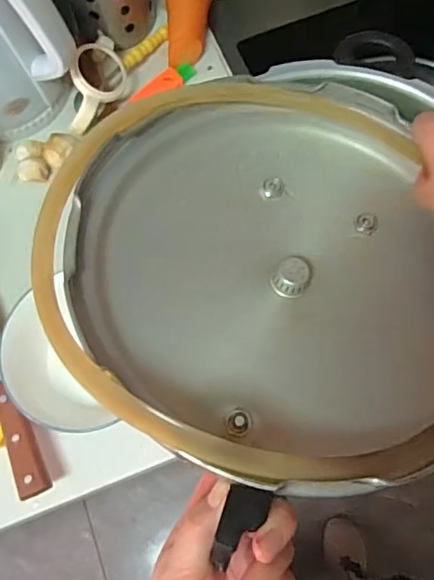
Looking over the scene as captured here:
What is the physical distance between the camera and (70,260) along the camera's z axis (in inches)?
13.21

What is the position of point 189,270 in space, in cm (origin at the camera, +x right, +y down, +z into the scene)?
(-2.0, -1.4, 39.4)

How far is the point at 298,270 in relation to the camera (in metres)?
0.384

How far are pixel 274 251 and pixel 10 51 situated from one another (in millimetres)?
367

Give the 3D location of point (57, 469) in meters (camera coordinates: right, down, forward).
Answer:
(-0.157, 0.178, 0.526)

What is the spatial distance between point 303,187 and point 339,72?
0.319 ft

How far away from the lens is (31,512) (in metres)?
0.517

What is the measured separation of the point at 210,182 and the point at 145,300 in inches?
4.40

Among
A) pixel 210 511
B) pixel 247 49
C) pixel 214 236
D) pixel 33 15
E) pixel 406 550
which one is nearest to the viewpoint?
pixel 210 511

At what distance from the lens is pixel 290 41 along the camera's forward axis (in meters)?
0.655

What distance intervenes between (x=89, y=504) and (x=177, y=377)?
1.025 m

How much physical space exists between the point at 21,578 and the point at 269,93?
1223 mm

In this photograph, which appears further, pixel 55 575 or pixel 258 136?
pixel 55 575

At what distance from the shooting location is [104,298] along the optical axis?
34.9 cm

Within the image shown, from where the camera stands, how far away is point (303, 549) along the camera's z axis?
1.184 m

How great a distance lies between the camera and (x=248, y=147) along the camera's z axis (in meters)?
0.424

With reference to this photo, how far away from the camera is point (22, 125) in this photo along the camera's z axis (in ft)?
2.090

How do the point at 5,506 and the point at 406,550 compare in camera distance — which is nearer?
the point at 5,506

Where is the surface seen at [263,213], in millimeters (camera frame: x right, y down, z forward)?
(38, -62, 425)

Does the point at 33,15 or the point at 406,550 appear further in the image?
the point at 406,550

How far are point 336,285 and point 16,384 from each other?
1.003 feet

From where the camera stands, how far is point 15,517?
1.684 ft

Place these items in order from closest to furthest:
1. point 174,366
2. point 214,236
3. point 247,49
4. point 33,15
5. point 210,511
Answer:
point 210,511 < point 174,366 < point 214,236 < point 33,15 < point 247,49
